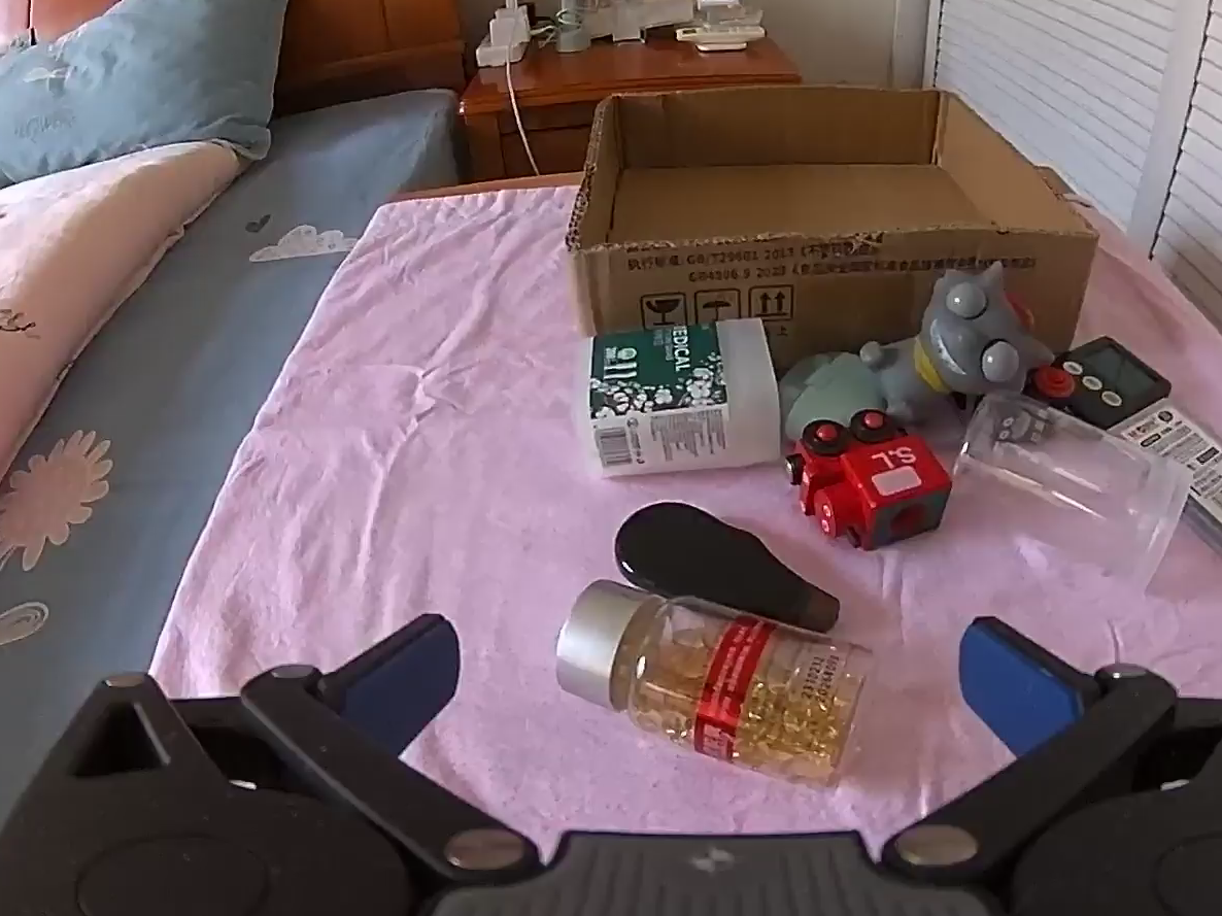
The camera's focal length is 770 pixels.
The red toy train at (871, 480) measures 5.6 cm across.
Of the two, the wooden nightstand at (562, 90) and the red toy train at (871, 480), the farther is the wooden nightstand.
